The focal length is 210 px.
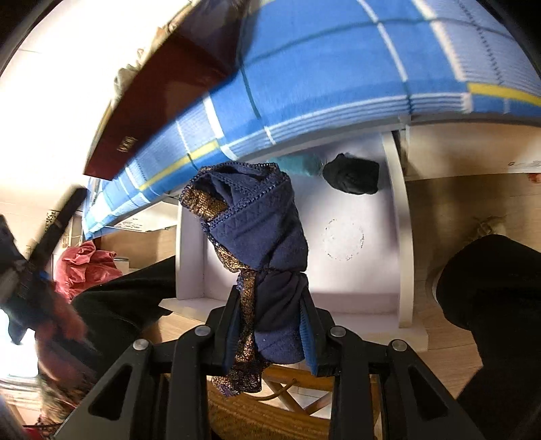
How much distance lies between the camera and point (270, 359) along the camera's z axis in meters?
0.097

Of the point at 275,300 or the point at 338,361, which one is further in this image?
the point at 275,300

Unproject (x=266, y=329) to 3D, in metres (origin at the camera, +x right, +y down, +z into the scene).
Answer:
(0.000, 0.048, 0.097)

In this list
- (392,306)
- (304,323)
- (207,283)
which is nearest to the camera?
(304,323)

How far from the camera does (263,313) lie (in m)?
0.099

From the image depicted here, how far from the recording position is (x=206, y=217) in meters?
0.099

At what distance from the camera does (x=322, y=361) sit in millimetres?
64

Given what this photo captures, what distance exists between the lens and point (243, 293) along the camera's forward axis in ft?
0.331

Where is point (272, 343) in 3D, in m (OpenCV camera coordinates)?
(0.003, 0.056, 0.096)

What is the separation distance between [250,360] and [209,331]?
3.8 centimetres

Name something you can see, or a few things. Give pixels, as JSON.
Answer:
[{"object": "white drawer", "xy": [399, 237]}, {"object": "knotted navy lace-trimmed garment", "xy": [257, 237]}]

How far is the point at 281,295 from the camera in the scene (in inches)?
3.95

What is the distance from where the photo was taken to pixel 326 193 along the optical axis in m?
0.294

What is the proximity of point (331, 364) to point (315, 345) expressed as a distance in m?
0.010

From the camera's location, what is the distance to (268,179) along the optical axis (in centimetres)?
9.6

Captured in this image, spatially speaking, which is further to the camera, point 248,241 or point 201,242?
point 201,242

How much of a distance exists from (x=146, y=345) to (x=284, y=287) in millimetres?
70
